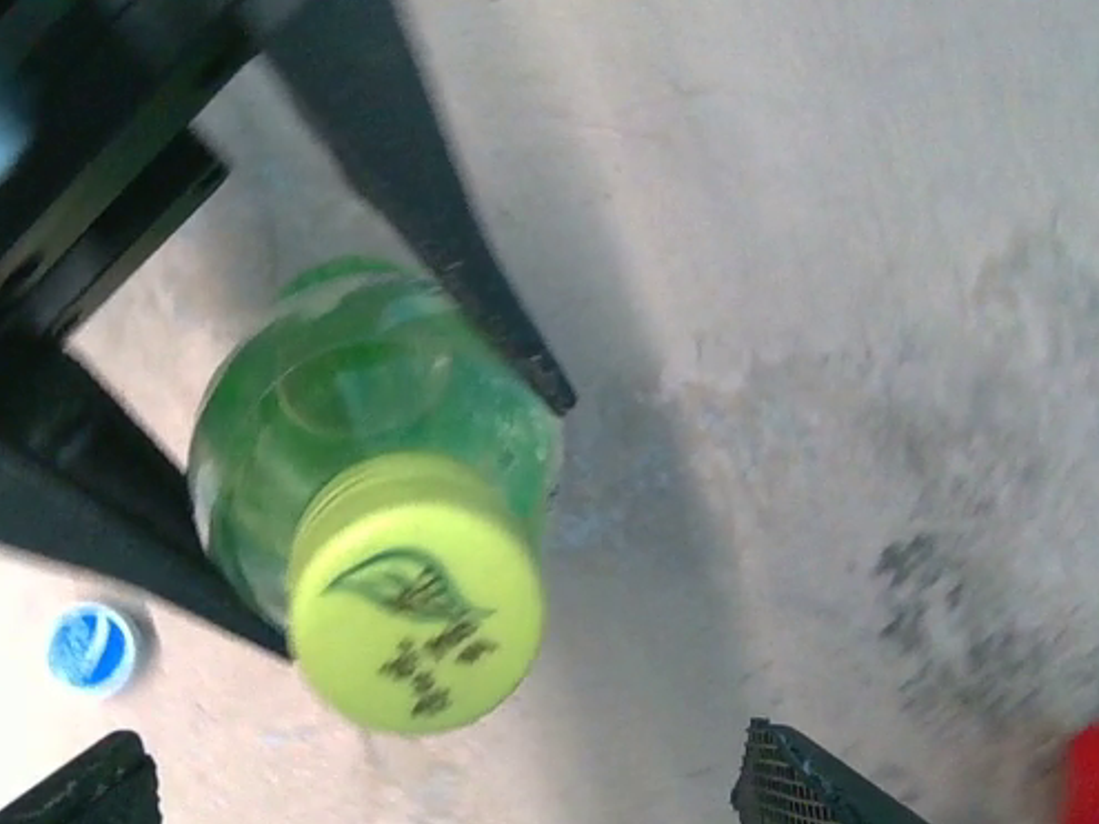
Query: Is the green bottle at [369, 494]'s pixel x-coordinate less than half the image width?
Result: Yes.
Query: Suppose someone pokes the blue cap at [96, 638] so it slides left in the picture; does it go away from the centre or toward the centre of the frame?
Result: Away from the centre.
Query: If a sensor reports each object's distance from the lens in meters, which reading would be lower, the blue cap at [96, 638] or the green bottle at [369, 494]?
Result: The green bottle.
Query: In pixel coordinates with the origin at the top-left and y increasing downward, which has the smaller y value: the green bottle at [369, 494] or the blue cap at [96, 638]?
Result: The green bottle.
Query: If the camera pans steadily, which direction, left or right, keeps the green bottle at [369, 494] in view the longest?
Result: Left.
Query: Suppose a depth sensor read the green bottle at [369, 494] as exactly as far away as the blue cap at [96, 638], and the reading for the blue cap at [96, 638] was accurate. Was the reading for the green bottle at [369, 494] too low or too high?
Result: Too high.
